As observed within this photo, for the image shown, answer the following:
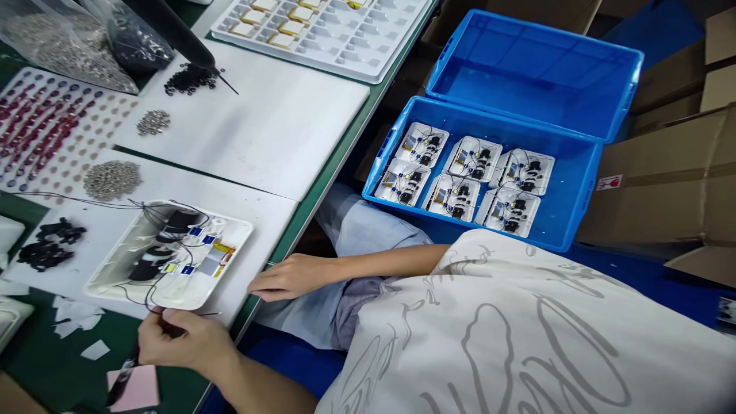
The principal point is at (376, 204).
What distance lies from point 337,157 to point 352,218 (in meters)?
0.208

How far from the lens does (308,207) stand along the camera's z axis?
325mm

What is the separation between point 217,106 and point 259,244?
1.083 feet

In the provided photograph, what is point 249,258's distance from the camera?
297 millimetres

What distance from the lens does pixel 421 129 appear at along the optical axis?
61.0 cm

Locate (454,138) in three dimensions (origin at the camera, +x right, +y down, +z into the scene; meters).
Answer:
(0.266, -0.301, 0.618)

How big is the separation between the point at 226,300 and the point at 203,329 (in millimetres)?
46

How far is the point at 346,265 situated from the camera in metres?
0.323

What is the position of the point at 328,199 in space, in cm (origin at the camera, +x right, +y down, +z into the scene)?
(-13.7, -2.0, 49.8)

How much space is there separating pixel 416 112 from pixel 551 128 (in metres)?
0.387

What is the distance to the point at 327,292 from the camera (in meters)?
0.444

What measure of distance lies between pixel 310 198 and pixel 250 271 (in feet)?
0.614

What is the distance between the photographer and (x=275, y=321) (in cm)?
44.1

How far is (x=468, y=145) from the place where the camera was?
1.981 feet

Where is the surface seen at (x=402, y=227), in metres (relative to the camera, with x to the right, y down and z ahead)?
(0.067, 0.082, 0.481)

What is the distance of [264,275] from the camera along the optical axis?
0.887 ft

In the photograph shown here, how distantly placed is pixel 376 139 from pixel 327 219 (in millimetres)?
462

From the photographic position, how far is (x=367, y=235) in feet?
1.457
